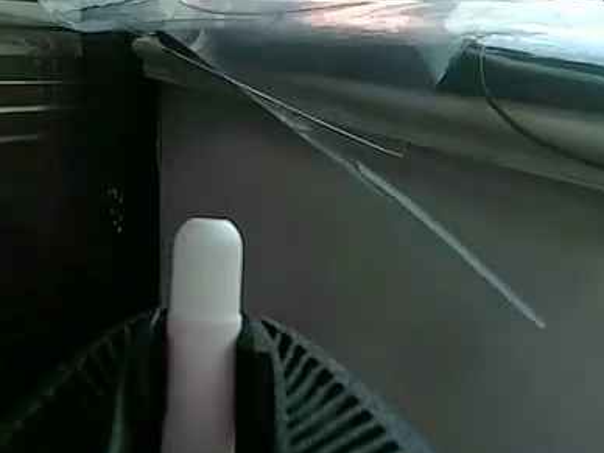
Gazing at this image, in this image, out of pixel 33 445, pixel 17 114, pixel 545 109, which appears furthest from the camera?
pixel 17 114

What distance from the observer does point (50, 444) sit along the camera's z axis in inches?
3.71

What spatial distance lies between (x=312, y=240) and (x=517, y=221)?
0.14 meters

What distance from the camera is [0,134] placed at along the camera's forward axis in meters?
0.49

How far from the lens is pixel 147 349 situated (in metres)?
0.12

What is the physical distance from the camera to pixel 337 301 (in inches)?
17.89

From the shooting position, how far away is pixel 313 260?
0.46m

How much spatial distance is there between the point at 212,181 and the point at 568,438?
0.28 m

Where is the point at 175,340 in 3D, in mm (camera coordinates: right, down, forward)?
(-23, 21, 127)

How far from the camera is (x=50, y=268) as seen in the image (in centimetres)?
54.7

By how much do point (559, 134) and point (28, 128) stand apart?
0.37 metres

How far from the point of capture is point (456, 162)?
14.22 inches

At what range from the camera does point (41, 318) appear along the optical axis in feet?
1.81

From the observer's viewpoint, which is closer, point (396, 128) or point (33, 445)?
point (33, 445)

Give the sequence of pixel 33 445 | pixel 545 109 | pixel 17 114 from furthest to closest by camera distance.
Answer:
pixel 17 114, pixel 545 109, pixel 33 445

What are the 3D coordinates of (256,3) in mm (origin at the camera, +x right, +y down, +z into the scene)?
(-26, -127, 400)

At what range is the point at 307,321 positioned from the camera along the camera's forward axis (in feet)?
1.58

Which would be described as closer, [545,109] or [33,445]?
[33,445]

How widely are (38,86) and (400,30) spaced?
28.4 cm

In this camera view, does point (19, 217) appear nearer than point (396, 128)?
No

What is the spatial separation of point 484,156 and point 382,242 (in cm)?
9.5

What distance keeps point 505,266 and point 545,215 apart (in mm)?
37

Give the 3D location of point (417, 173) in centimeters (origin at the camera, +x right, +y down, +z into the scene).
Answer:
(6.1, -2.8, 38.0)
